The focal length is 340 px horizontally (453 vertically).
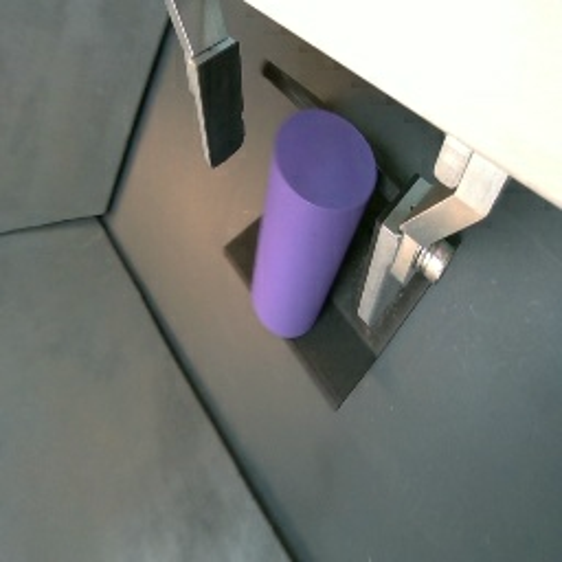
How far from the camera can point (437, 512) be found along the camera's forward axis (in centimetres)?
22.6

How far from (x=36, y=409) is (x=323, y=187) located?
0.328m

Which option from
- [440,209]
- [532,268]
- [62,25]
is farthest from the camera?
[62,25]

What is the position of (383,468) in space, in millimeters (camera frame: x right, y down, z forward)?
(78, 101, 244)

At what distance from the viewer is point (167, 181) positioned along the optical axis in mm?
341

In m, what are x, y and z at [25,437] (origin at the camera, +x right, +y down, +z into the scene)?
(-0.232, 0.110, 0.316)

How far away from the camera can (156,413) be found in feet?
1.054

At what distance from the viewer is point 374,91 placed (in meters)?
0.229

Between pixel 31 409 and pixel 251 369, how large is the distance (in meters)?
0.216

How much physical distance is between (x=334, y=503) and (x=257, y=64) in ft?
0.882

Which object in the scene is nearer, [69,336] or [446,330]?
[446,330]

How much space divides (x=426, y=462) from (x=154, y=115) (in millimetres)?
332

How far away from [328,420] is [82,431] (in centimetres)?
22.8

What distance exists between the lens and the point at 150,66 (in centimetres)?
33.2

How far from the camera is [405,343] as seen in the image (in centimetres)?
23.0

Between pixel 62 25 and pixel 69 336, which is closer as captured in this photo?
pixel 62 25

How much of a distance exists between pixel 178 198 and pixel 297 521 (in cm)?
24.5

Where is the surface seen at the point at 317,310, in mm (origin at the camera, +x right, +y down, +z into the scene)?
(27, 14, 217)

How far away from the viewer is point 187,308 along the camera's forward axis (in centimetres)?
33.9

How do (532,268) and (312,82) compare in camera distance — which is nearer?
(532,268)

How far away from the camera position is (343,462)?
26.0cm

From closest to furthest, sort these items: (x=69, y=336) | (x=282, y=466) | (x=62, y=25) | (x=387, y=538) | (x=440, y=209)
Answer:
(x=440, y=209) → (x=387, y=538) → (x=282, y=466) → (x=62, y=25) → (x=69, y=336)

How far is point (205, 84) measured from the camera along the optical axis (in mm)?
139
